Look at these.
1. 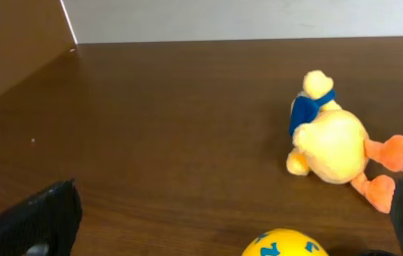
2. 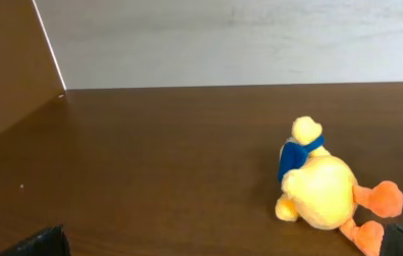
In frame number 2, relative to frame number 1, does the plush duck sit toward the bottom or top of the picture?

bottom

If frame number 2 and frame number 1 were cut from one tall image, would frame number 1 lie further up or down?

down

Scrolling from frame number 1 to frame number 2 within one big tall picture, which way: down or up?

up

